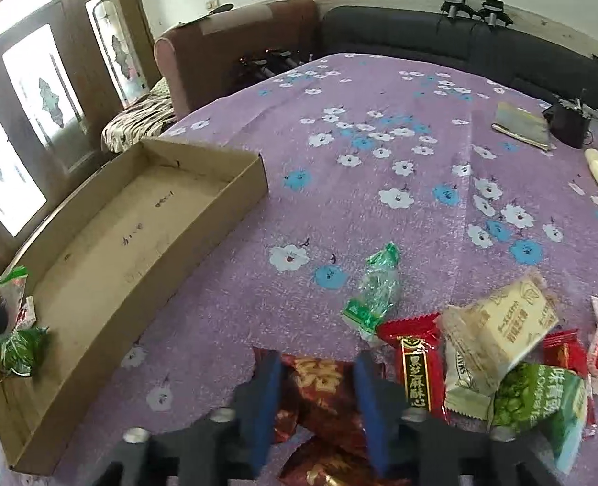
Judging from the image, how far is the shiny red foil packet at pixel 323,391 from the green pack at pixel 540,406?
about 0.096 meters
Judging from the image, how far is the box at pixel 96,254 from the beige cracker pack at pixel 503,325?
about 0.319 meters
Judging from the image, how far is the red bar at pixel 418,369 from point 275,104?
about 0.376 meters
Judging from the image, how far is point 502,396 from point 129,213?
about 0.334 meters
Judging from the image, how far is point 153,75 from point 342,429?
about 3.556 meters
